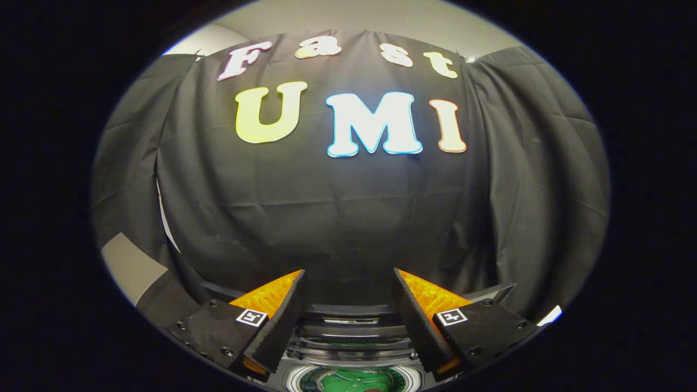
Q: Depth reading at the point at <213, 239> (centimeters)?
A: 65.6 centimeters from the camera.
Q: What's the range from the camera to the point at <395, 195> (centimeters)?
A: Its depth is about 68.4 centimeters.
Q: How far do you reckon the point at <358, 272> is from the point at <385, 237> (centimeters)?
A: Close to 22.2 centimeters.
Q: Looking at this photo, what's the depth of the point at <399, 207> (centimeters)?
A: It's 69.4 centimeters away.
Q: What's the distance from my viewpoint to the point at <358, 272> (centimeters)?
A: Roughly 73.9 centimeters from the viewpoint.
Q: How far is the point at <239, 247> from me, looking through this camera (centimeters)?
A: Close to 68.6 centimeters.
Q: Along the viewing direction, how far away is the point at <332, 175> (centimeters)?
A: Somewhere near 66.1 centimeters.
